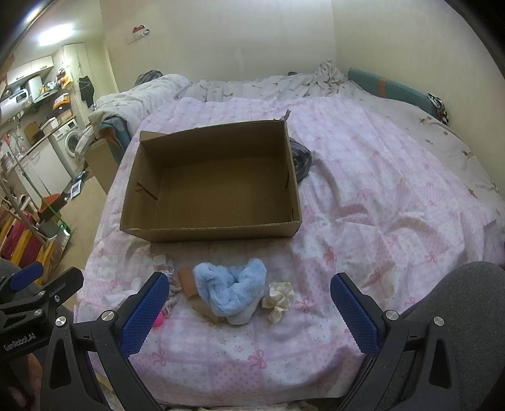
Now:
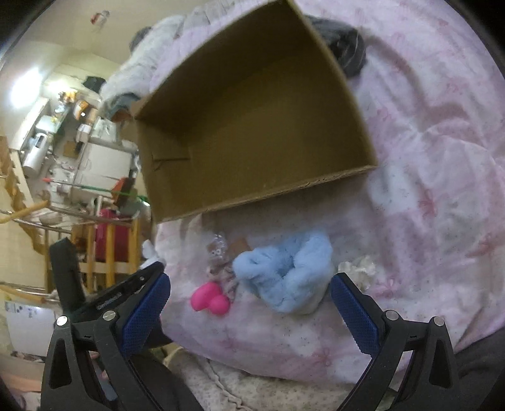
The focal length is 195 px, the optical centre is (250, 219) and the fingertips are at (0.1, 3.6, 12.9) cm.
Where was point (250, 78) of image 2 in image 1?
[229, 162]
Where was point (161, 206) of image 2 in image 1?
[129, 218]
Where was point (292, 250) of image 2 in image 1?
[235, 273]
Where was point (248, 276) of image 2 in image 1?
[207, 277]
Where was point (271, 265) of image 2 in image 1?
[222, 275]
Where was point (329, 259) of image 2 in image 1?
[264, 277]
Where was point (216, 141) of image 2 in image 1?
[185, 195]
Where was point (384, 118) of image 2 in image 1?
[308, 211]
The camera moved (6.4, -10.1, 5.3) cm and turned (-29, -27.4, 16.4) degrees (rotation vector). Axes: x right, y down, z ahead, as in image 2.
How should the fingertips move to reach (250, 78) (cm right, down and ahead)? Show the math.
Same point in image 1: (229, 162)
Lens distortion: too large to triangulate
Depth ~ 23.0 cm
Right of the camera ~ -0.1 cm
Down from the camera ~ -20.5 cm
Offset = (right, down, depth) - fingertips = (-0.1, -20.5, 23.0) - (0.1, 3.6, 12.9) = (-0.2, -24.1, 10.1) cm
Between the fingers? no
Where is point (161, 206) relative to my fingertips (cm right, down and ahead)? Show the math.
Same point in image 1: (129, 218)
Lens distortion: too large to triangulate
Depth ~ 27.5 cm
Right of the camera ~ -13.7 cm
Down from the camera ~ -2.0 cm
Offset = (right, down, depth) - fingertips = (-13.7, -2.0, 27.5) - (0.1, 3.6, 12.9) = (-13.8, -5.6, 14.6) cm
Between the fingers? no
